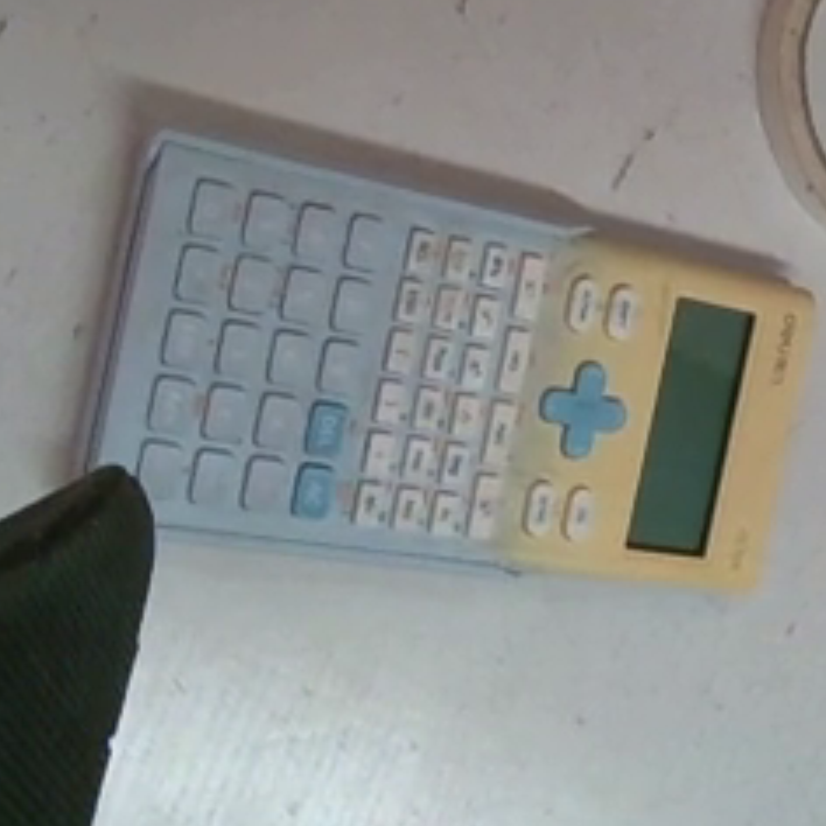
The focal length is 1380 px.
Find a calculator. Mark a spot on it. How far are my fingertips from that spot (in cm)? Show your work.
Where the fingertips would meet: pixel (572, 500), depth ≈ 14.9 cm
Calculator: pixel (365, 369), depth ≈ 28.4 cm
Forward = object depth − fingertip depth = 28.4 − 14.9 = 13.5 cm
Right of the fingertips ≈ -4.4 cm
Down from the fingertips ≈ -1.1 cm
Total distance = √(forward² + right² + down²) = √(13.5² + (-4.4)² + (-1.1)²) = 14.2 cm
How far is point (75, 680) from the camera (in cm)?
12.8
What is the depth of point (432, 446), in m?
0.29
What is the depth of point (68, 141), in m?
0.27
